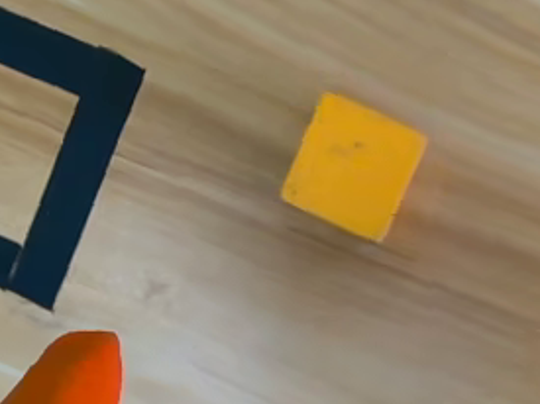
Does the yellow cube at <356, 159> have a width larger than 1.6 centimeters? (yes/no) yes
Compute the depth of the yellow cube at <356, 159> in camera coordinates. 26.4 centimeters
